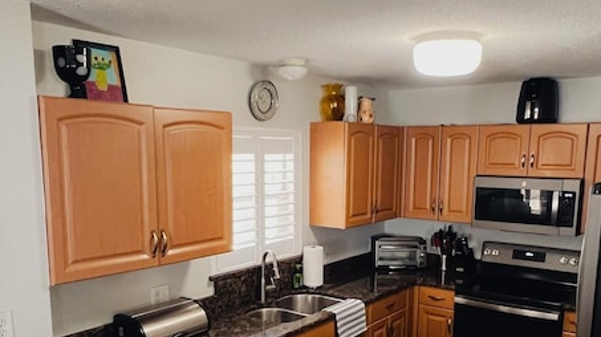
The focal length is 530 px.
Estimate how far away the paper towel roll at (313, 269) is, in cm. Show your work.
Edge pixels: (313, 244), (313, 289)
Actual size ≈ 30.9 cm
Size in the image = 289 - 244 = 45 px
Depth = focal length × actual size / size in the image = 530 × 30.9 / 45 = 363.9 cm
